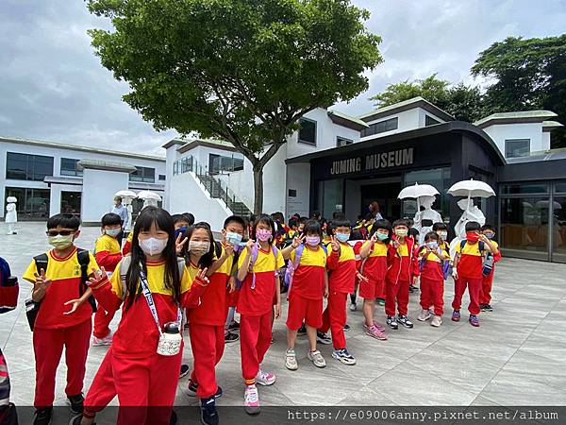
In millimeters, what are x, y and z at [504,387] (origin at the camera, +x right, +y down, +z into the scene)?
(2086, 1650, 3062)

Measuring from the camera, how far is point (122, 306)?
6.94 ft

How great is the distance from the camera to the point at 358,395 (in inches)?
111

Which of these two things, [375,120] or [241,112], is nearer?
[241,112]

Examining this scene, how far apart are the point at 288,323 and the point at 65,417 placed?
1983 millimetres

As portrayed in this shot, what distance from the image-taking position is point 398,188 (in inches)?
641

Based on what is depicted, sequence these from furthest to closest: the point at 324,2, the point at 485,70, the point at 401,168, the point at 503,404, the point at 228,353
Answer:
the point at 485,70 > the point at 401,168 > the point at 324,2 > the point at 228,353 > the point at 503,404

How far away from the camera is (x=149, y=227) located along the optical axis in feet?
6.65

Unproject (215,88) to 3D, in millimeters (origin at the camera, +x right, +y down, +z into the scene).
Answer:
(-2404, -4422, 11578)

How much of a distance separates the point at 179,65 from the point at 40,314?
10.1m

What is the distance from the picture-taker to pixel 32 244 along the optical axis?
1268 cm

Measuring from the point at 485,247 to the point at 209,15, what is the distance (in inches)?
350

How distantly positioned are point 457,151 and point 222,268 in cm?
973

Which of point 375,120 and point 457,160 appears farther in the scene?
point 375,120

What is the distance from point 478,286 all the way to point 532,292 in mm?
3518

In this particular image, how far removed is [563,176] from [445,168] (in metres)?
4.27

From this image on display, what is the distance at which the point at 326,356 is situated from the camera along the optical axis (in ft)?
11.9

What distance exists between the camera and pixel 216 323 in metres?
2.50

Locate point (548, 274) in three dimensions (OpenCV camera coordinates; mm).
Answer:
(7569, 1761, 9258)

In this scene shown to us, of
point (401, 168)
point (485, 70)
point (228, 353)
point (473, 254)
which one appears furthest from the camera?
point (485, 70)

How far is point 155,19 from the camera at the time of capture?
9.07m

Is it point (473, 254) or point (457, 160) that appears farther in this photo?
point (457, 160)

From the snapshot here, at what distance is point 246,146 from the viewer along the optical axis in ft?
45.1
